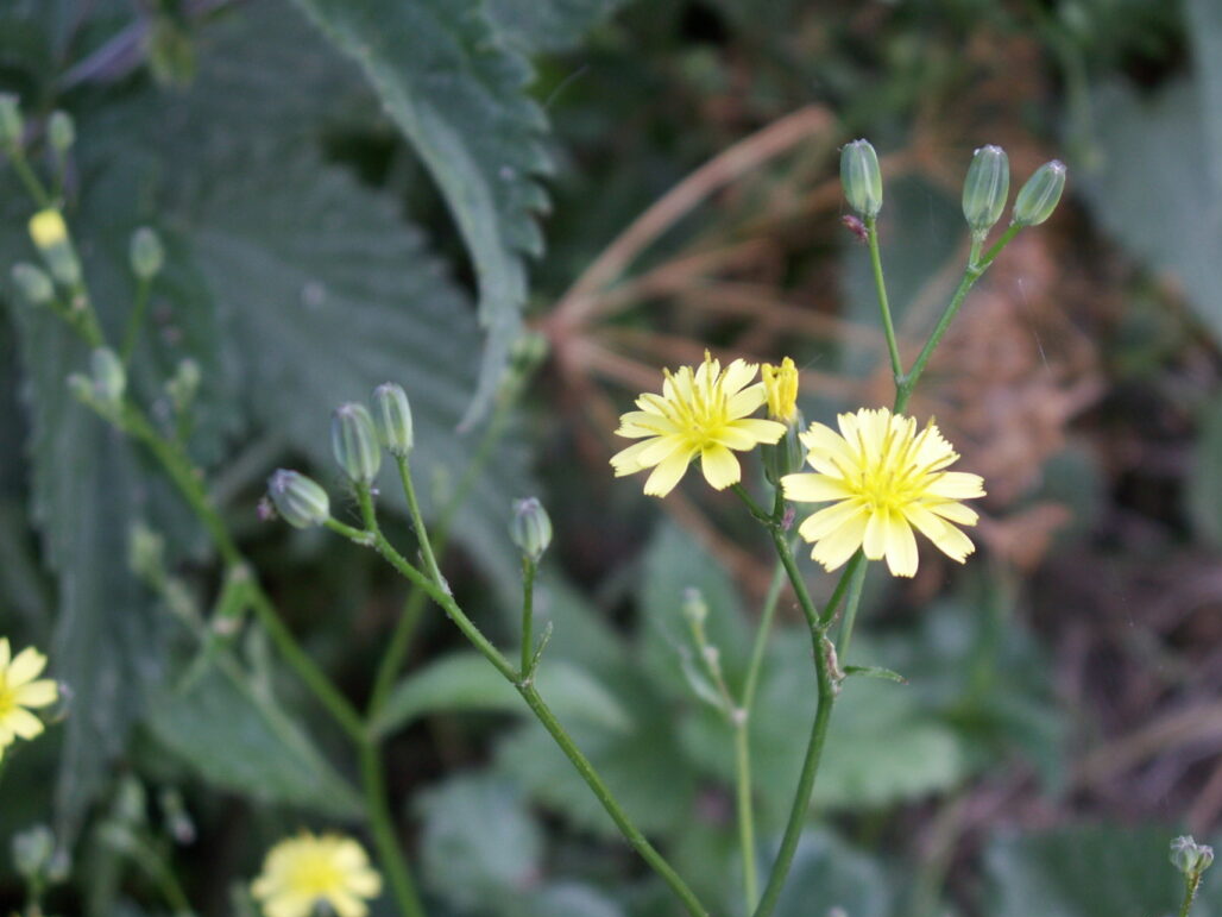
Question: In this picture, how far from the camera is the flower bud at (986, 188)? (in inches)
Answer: The distance from the camera to the flower bud at (986, 188) is 6.7 in.

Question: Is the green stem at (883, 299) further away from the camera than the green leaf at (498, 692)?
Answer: Nope.

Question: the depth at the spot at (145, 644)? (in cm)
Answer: The spot at (145, 644) sits 22.6 cm from the camera.

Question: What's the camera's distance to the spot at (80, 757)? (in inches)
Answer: Seen from the camera, the spot at (80, 757) lies at a depth of 8.6 in.

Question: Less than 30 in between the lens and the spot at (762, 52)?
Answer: Yep.

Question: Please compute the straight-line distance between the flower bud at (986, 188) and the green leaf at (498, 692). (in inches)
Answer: Measured point to point, the flower bud at (986, 188) and the green leaf at (498, 692) are 3.4 in apart.

